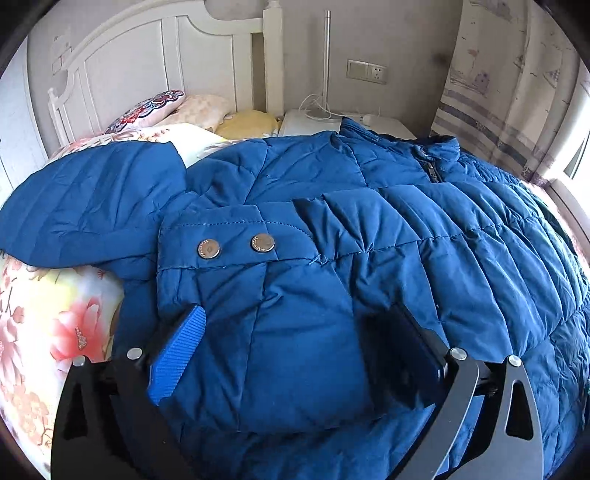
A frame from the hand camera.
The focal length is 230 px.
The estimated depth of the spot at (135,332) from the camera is 10.7 centimetres.
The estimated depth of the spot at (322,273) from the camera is 12.7 centimetres.
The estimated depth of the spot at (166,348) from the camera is 7.0 centimetres.
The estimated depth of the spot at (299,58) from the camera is 71.6 centimetres.
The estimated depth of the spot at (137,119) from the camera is 56.0 centimetres.
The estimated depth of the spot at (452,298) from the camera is 11.3 centimetres.
